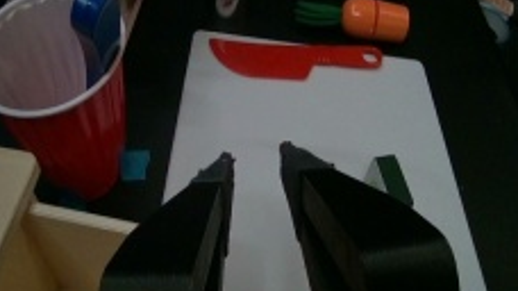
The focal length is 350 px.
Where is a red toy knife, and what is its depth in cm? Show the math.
Pixel: (278, 55)
Endpoints: (216, 57), (379, 65)
Apparent size = √((379 − 216)² + (65 − 57)²) = 163 px
Physical size ≈ 17.7 cm
Distance from the camera = focal length × physical size / apparent size = 350 × 17.7 / 163 = 38.0 cm
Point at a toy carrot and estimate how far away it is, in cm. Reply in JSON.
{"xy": [351, 17], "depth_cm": 39.1}
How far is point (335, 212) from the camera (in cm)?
8.9
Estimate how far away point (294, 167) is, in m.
0.122
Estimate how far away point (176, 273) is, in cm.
7.2
